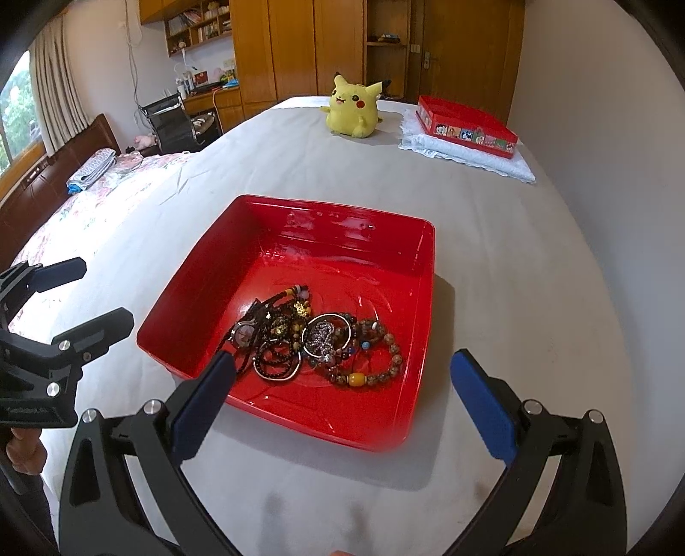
Question: Need to know if the worktop at (513,299) is further from the camera than the folded cloth at (471,160). Answer yes or no.
Answer: no

Question: Say which is more distant from the camera: the spot at (525,375) or the spot at (308,467).
Answer: spot at (525,375)

Question: Depth of the spot at (198,236) from the viewer (inches)?
Answer: 14.3

Question: distance from camera to the spot at (495,158) (inches)?
Answer: 19.8

Question: Looking at this photo, is the spot at (275,406) farther from the camera than the spot at (389,204)? Answer yes or no.
Answer: no

